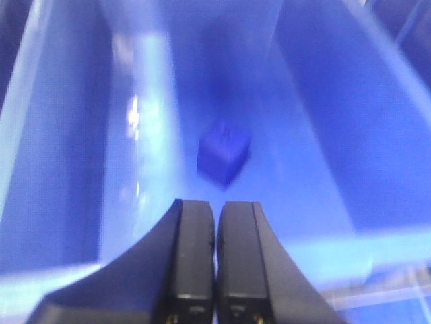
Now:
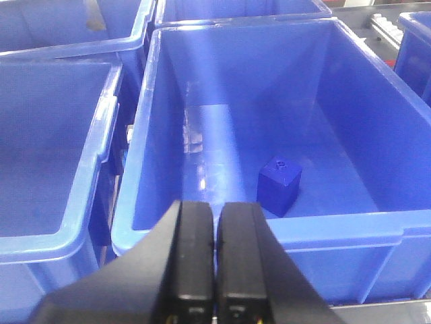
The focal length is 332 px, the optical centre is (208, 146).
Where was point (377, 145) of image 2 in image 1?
[341, 106]
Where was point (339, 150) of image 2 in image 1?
[296, 103]
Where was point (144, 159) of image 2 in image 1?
[23, 153]
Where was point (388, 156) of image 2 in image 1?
[353, 122]
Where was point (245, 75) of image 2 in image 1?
[189, 0]
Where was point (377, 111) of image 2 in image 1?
[346, 65]
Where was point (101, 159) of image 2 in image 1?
out of view
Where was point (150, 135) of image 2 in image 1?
[40, 105]
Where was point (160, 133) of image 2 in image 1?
[65, 91]
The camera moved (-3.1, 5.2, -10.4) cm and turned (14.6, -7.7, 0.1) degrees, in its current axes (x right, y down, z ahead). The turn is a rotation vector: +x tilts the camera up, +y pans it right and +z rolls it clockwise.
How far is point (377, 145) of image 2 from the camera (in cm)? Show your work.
Same point in image 1: (341, 106)
Lens distortion: small
Without the rotation = (341, 106) rotated by (-14.6, 7.7, -0.1) degrees = (397, 191)
Disparity in y = 191 - 145 = 46 px
Pixels from centre = 191 - 146 = 45 px
Depth = (focal length · move down - pixels from centre · move ahead) / disparity = (332 · 5.2 - 45 · (-10.4)) / 46 = (1726.4 - (-468)) / 46 = 2194.4 / 46 = 47.7 cm
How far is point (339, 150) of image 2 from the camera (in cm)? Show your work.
Same point in image 1: (296, 103)
Lens distortion: small
Without the rotation = (296, 103) rotated by (-14.6, 7.7, -0.1) degrees = (346, 188)
Disparity in y = 188 - 150 = 38 px
Pixels from centre = 188 - 146 = 42 px
Depth = (focal length · move down - pixels from centre · move ahead) / disparity = (332 · 5.2 - 42 · (-10.4)) / 38 = (1726.4 - (-436.8)) / 38 = 2163.2 / 38 = 56.9 cm
